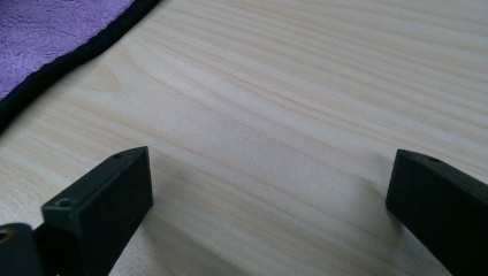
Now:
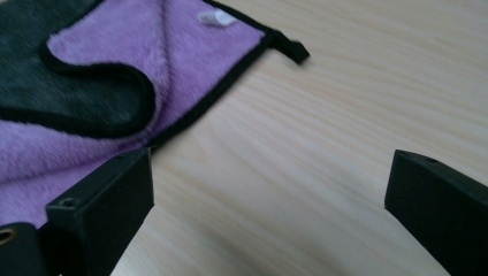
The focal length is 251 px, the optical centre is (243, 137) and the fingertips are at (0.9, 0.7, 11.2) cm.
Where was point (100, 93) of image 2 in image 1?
out of view
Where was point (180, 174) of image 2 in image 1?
[87, 106]
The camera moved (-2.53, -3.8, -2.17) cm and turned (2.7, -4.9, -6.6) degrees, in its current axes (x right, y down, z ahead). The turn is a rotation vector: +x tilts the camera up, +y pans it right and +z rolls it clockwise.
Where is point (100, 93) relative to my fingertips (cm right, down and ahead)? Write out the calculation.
Match in image 1: out of view, so can't triangulate
Estimated depth ≈ 15.8 cm
Right of the camera = (x - centre x) * depth / focal length = (100 - 243) * 15.8 / 251 = -9.0 cm
Down from the camera = (y - centre y) * depth / focal length = (93 - 137) * 15.8 / 251 = -2.8 cm
Offset = (right, down, depth) - fingertips = (-9.0, -2.8, 15.8) - (0.9, 0.7, 11.2) = (-9.9, -3.5, 4.6) cm
Between the fingers? no
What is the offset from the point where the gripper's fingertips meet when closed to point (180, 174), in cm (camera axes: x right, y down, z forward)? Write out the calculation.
Match in image 1: (87, 106)
Lens distortion: small
With the camera's turn undone = (87, 106) rotated by (-2.7, 4.9, 6.6) degrees = (120, 104)
Parallax in y = 104 - 174 = -70 px
Pixels from centre = 104 - 137 = -33 px
Depth = (focal length * move down - pixels from centre * move ahead) / parallax = (251 * (-3.8) - (-33) * (-2.17)) / (-70) = (-953.8 - 71.61) / (-70) = -1025.41 / (-70) = 14.6 cm
Right of the camera = (x - centre x) * depth / focal length = (180 - 243) * 14.6 / 251 = -3.7 cm
Down from the camera = (y - centre y) * depth / focal length = (174 - 137) * 14.6 / 251 = 2.2 cm
Offset = (right, down, depth) - fingertips = (-3.7, 2.2, 14.6) - (0.9, 0.7, 11.2) = (-4.6, 1.5, 3.4) cm
Between the fingers? no
